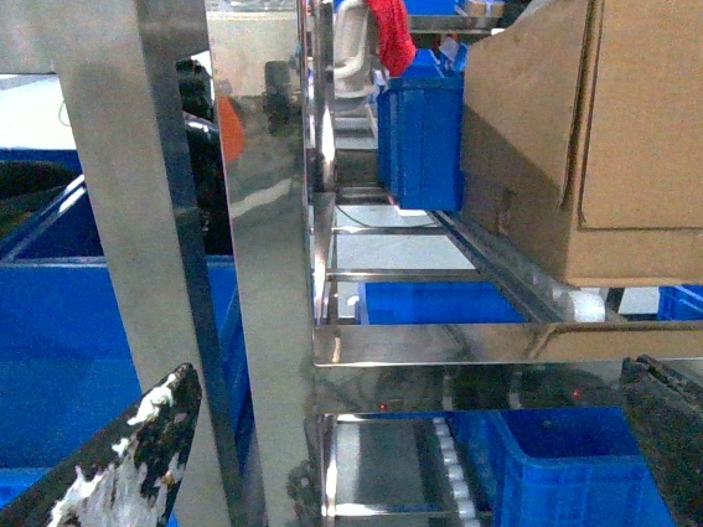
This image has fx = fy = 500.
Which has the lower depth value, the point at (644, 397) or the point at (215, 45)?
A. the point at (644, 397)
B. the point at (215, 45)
A
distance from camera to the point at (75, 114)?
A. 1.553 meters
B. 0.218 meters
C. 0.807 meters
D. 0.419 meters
B
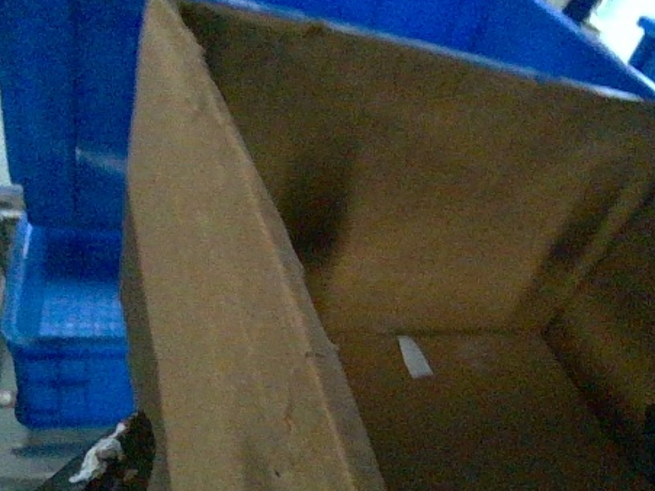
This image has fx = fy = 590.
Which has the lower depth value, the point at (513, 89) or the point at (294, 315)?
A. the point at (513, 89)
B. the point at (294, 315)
B
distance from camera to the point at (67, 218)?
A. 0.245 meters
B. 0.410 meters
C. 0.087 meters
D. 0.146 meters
B
